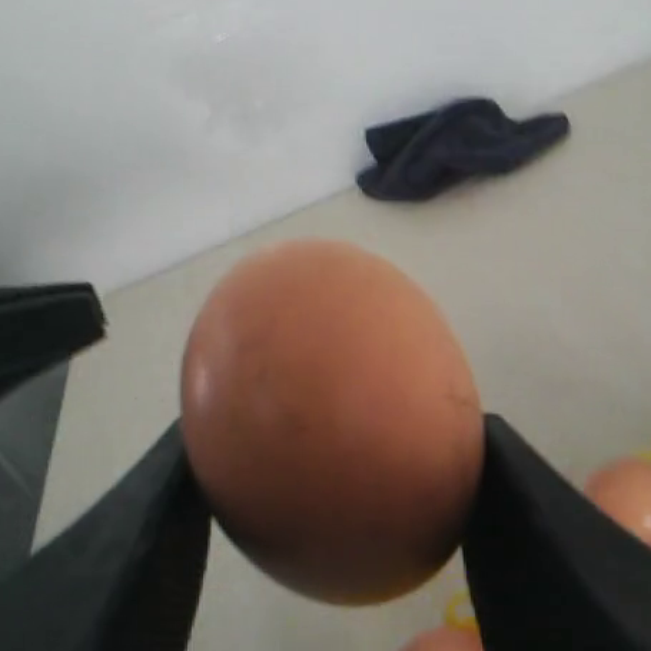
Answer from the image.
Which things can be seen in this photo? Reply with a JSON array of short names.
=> ["brown egg-shaped object", "dark cloth", "black gripper fingers", "pale surface", "white wall", "partly visible orange-brown objects", "yellow items"]
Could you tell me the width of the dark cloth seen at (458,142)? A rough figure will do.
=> The dark cloth seen at (458,142): about 8cm.
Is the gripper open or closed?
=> Partly open, around an object
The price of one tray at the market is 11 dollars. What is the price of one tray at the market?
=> One tray costs 11 dollars.
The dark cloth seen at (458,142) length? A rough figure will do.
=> It comes to about 21cm.
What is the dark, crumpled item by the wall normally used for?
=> If it is a cloth, it is normally used for wiping or cleaning things.
